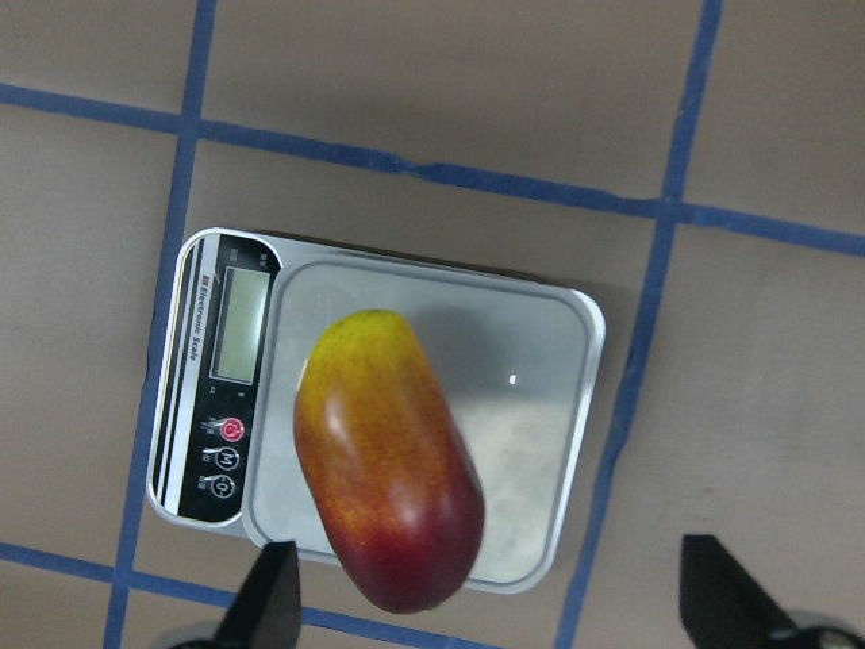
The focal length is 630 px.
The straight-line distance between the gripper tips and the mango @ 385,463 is 7 centimetres.
